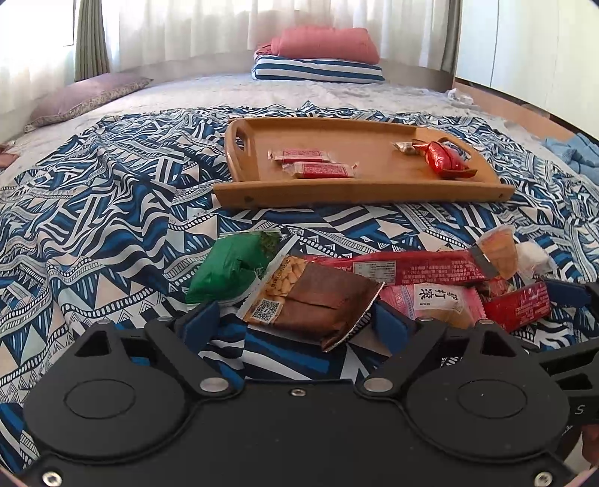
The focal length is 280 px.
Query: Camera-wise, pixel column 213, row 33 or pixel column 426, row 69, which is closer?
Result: Weighing pixel column 213, row 33 against pixel column 426, row 69 for camera distance, the nearer is pixel column 213, row 33.
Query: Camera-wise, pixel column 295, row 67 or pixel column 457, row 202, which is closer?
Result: Weighing pixel column 295, row 67 against pixel column 457, row 202 for camera distance, the nearer is pixel column 457, row 202.
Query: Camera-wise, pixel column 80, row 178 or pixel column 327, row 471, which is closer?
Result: Weighing pixel column 80, row 178 against pixel column 327, row 471 for camera distance, the nearer is pixel column 327, row 471.
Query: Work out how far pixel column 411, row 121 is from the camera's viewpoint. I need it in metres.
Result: Relative to the camera, pixel column 411, row 121 sits at a depth of 0.583 m.
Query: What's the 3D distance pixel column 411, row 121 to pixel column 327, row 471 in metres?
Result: Pixel column 327, row 471 lies at a distance from pixel column 411, row 121 of about 0.683 m.
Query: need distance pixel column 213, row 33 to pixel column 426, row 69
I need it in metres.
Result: Pixel column 213, row 33 and pixel column 426, row 69 sit about 1.361 m from each other.
